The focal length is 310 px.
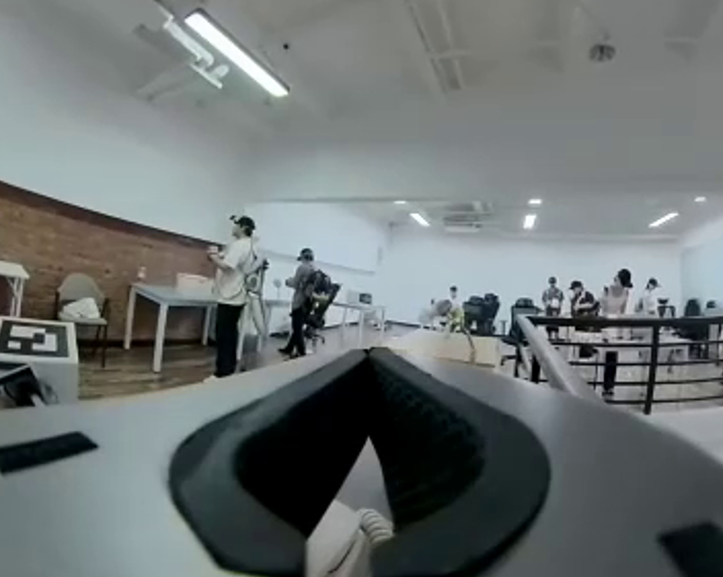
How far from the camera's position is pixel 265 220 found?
4497 millimetres

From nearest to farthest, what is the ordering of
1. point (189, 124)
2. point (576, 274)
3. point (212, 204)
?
point (189, 124) → point (212, 204) → point (576, 274)

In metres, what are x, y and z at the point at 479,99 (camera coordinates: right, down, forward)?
(1.270, -1.930, 2.699)

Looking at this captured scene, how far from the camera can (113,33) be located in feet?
6.305

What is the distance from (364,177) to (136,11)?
268.4cm

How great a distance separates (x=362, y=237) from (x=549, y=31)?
450.1cm

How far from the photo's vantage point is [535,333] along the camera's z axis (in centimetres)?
144.8

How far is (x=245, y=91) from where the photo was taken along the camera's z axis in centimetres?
304.2

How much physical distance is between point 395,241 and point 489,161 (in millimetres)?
3145

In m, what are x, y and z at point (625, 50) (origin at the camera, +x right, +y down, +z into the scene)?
(2.423, -1.945, 1.676)

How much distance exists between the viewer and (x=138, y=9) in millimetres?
1330

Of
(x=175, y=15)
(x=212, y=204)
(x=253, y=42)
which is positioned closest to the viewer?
(x=175, y=15)

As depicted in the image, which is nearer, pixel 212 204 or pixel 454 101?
pixel 454 101

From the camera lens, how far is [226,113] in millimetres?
3458

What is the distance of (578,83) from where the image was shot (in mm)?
2227

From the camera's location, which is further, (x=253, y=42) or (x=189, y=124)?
(x=189, y=124)

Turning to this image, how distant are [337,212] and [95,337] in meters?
4.186

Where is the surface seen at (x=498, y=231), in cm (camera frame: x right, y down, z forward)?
(241.0, -92.9, 511.6)

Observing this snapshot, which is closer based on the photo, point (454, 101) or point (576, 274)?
point (454, 101)

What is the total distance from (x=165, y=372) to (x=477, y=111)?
416.5 cm

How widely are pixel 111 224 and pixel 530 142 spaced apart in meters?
4.449

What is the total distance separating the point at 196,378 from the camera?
9.776 ft

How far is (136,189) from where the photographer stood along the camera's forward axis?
288.5 centimetres
